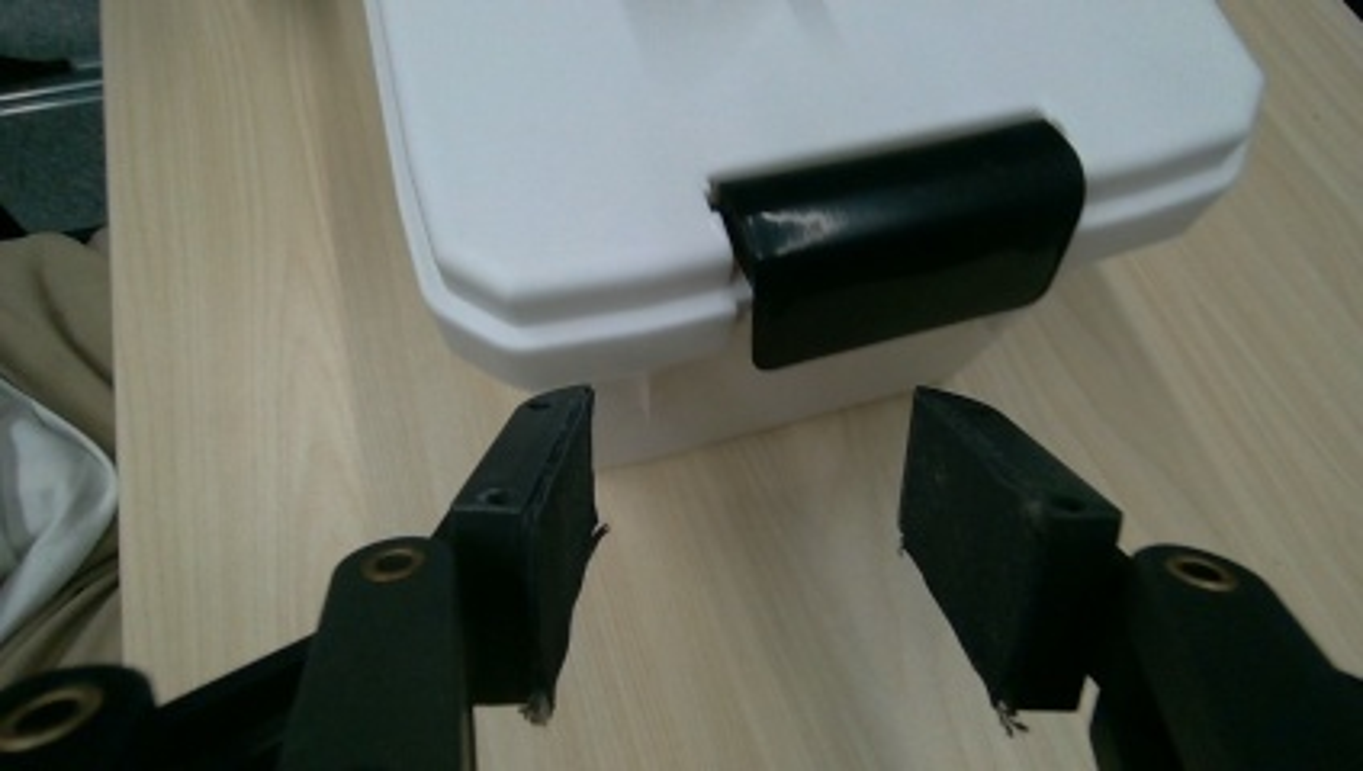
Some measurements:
> How much is the width of the black latch, in mm? Just the number.
38
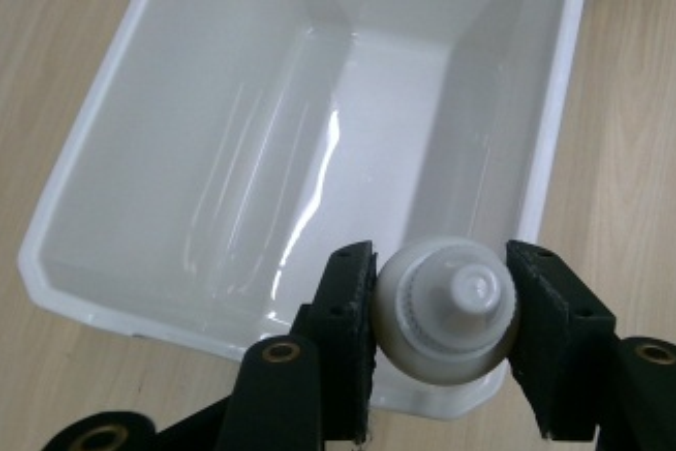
> How much is the width of the small white bottle, in mm? Just the number.
28
